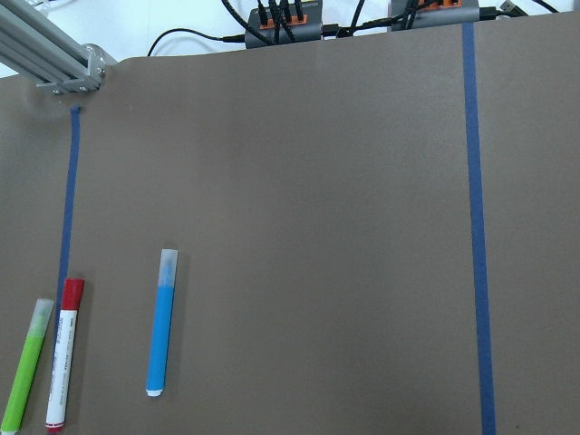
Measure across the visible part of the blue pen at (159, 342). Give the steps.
Physical size ≈ 13.3 cm
Endpoints: (154, 396), (169, 249)
Size in the image = √((169 − 154)² + (396 − 249)²) = 148 px
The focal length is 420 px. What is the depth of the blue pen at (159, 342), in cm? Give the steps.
Depth = focal length × physical size / size in the image = 420 × 13.3 / 148 = 37.7 cm
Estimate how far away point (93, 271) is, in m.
0.42
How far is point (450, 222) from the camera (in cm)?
35.7
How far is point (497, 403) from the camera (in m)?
0.33
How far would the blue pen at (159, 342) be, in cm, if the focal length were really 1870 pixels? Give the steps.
Depth = focal length × physical size / size in the image = 1870 × 13.3 / 148 = 168.0 cm
